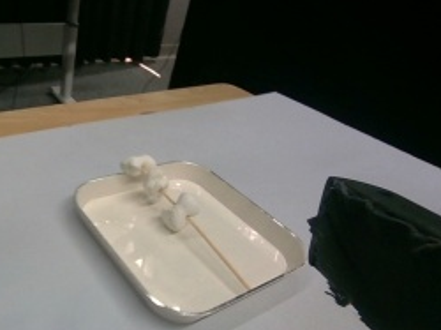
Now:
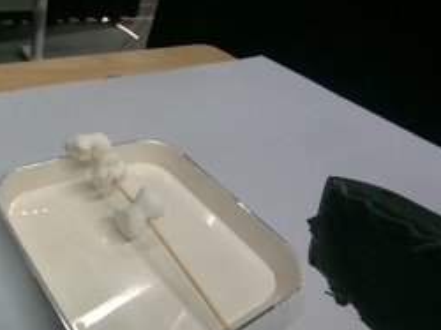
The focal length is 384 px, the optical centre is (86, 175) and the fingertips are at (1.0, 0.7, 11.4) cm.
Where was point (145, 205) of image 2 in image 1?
[185, 205]
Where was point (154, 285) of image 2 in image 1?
[194, 263]
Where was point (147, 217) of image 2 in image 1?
[187, 214]
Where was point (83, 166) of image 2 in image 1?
[135, 181]
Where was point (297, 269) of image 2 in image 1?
[301, 250]
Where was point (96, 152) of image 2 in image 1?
[145, 169]
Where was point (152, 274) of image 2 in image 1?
[192, 256]
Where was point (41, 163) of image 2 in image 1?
[104, 177]
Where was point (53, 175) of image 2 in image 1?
[113, 187]
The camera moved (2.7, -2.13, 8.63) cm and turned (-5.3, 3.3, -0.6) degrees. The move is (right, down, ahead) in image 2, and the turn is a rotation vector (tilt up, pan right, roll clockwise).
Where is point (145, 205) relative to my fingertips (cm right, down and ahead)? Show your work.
Same point in image 1: (185, 205)
Lens distortion: small
Corrected for the turn = (185, 205) rotated by (5.3, -3.3, 0.6) degrees = (161, 170)
Disparity in y = 170 - 205 = -35 px
Pixels from centre = 170 - 175 = -5 px
Depth = (focal length * move down - pixels from centre * move ahead) / disparity = (384 * (-2.13) - (-5) * 8.63) / (-35) = (-817.92 - (-43.15)) / (-35) = -774.77 / (-35) = 22.1 cm
Right of the camera = (x - centre x) * depth / focal length = (145 - 86) * 22.1 / 384 = 3.4 cm
Down from the camera = (y - centre y) * depth / focal length = (205 - 175) * 22.1 / 384 = 1.7 cm
Offset = (right, down, depth) - fingertips = (3.4, 1.7, 22.1) - (1.0, 0.7, 11.4) = (2.4, 1.0, 10.7) cm
Between the fingers? no
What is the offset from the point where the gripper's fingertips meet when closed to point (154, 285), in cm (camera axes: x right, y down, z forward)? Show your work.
Same point in image 1: (194, 263)
Lens distortion: small
Corrected for the turn = (194, 263) rotated by (5.3, -3.3, 0.6) degrees = (168, 226)
Disparity in y = 226 - 285 = -59 px
Pixels from centre = 226 - 175 = 51 px
Depth = (focal length * move down - pixels from centre * move ahead) / disparity = (384 * (-2.13) - 51 * 8.63) / (-59) = (-817.92 - 440.13) / (-59) = -1258.05 / (-59) = 21.3 cm
Right of the camera = (x - centre x) * depth / focal length = (154 - 86) * 21.3 / 384 = 3.8 cm
Down from the camera = (y - centre y) * depth / focal length = (285 - 175) * 21.3 / 384 = 6.1 cm
Offset = (right, down, depth) - fingertips = (3.8, 6.1, 21.3) - (1.0, 0.7, 11.4) = (2.8, 5.4, 9.9) cm
Between the fingers? no
